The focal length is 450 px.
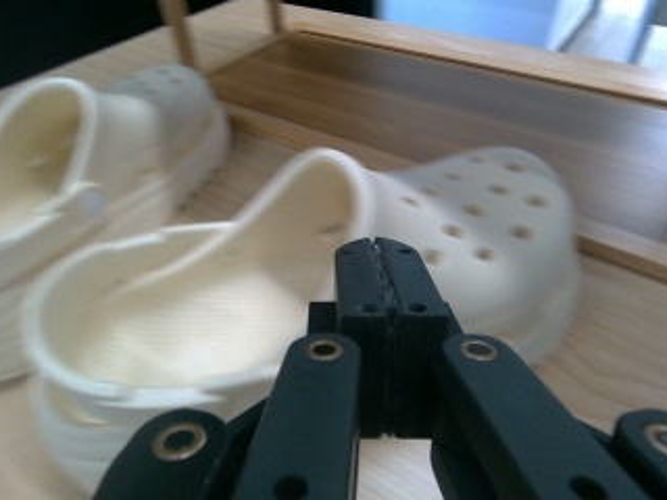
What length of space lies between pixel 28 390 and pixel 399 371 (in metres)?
0.23

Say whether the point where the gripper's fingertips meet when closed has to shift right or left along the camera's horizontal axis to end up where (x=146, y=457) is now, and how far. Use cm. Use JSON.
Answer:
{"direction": "left", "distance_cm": 3.1}

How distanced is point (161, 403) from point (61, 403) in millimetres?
59

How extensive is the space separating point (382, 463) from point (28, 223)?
0.20 m

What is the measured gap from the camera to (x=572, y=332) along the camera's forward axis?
0.759 feet

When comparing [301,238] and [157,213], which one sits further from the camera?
[157,213]

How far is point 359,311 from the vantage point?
0.265 ft

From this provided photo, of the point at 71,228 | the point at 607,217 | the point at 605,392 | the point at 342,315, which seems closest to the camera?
the point at 342,315

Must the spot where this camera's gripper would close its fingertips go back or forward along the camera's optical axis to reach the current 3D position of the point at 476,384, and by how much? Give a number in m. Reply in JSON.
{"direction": "back", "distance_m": 0.049}

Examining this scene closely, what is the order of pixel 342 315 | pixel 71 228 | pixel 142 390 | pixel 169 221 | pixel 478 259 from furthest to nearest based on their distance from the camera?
1. pixel 169 221
2. pixel 71 228
3. pixel 478 259
4. pixel 142 390
5. pixel 342 315

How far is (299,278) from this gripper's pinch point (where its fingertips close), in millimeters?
115

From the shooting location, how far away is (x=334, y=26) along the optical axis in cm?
55.5

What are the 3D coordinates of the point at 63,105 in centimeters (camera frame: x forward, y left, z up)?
(26.8, 16.1, 8.7)

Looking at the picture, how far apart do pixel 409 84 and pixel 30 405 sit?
38.8 centimetres

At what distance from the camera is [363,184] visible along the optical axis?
16.7 centimetres

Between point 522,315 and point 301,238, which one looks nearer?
point 522,315

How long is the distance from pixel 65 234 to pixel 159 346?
0.256 ft

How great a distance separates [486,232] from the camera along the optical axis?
188mm

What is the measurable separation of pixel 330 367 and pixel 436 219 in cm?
12.8

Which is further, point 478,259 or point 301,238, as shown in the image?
point 301,238

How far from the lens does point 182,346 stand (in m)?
0.21

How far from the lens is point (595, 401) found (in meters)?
0.20

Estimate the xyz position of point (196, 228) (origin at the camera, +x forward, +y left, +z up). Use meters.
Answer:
(0.203, 0.061, 0.010)

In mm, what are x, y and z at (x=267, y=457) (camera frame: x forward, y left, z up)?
(52, 8, -24)

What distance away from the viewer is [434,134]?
14.47 inches

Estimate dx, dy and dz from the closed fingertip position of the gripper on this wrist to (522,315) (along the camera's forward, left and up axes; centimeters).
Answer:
(7.8, -7.1, -1.9)

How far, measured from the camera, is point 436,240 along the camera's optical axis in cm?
17.6
